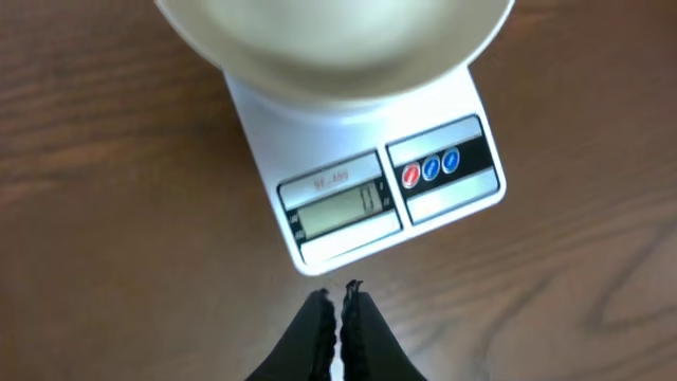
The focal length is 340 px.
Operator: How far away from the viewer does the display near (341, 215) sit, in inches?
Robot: 8.6
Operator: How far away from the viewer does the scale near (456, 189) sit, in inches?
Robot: 9.0
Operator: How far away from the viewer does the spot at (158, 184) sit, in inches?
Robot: 8.8
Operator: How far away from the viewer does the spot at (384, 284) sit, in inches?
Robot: 9.2
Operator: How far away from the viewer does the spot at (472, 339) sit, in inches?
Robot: 9.3
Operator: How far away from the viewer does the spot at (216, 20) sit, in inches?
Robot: 7.4
